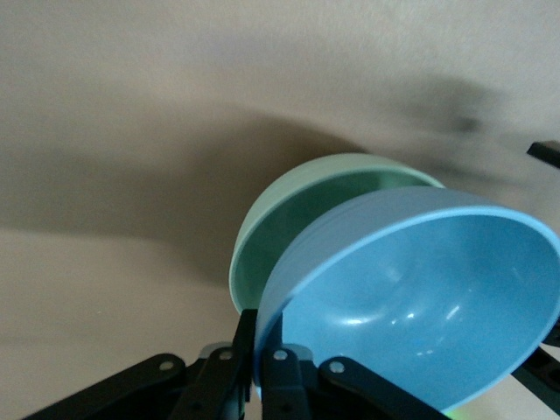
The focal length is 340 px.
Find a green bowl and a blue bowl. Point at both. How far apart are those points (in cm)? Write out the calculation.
Green bowl: at (290, 210), depth ~ 20.5 cm
Blue bowl: at (429, 284), depth ~ 18.4 cm
Difference across the image ~ 8.5 cm
Depth difference = 20.5 - 18.4 = 2.1 cm
Total distance = sqrt(difference across the image**2 + depth difference**2) = sqrt(8.5**2 + 2.1**2) = 8.8 cm
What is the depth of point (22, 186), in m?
0.183
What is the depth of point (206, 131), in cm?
18.4
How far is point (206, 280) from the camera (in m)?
0.243
